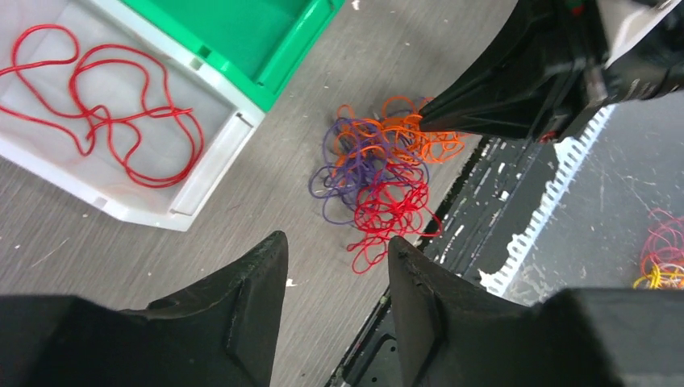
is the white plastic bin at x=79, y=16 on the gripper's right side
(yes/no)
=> No.
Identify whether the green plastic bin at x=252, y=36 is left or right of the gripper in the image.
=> My answer: left.
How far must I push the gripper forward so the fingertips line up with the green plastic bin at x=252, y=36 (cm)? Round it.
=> Around 22 centimeters to go.
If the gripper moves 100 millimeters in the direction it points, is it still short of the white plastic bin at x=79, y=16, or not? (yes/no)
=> Yes.
